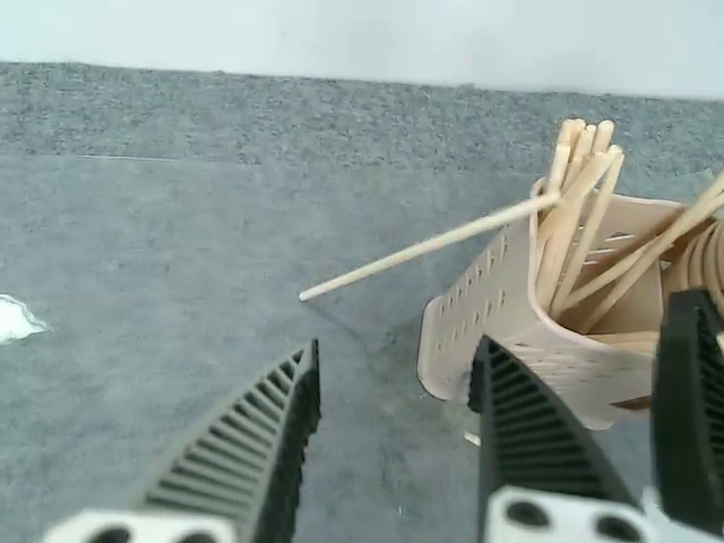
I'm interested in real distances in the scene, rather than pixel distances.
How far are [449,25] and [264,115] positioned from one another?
6.43 inches

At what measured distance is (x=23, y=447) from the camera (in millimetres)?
287

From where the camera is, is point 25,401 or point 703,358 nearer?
point 703,358

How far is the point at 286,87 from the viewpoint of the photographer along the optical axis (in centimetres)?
42.4

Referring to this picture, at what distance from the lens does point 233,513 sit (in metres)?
0.078

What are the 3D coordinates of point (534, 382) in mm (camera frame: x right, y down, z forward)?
(35, 22, 104)

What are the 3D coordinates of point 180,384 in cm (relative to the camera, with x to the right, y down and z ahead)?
(-11.1, 6.9, 31.6)

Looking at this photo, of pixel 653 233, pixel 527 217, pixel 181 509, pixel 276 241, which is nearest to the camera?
pixel 181 509

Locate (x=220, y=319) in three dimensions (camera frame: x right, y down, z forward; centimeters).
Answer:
(-9.2, 3.1, 33.6)

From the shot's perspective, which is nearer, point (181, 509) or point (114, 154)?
point (181, 509)

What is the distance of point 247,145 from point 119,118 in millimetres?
95

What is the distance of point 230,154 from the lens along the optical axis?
1.274 feet

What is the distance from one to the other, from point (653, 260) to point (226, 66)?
345 mm

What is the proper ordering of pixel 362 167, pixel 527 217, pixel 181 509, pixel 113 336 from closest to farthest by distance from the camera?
pixel 181 509 < pixel 527 217 < pixel 113 336 < pixel 362 167

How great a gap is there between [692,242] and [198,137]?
0.328m

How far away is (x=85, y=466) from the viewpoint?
289 mm

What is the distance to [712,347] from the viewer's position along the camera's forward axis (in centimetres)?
15.0

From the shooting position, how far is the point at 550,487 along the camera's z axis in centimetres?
8.0

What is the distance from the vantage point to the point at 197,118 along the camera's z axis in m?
0.396

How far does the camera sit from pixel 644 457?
0.351 meters

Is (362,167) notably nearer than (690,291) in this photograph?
No

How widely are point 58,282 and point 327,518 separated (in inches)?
8.80

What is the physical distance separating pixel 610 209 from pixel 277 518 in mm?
216
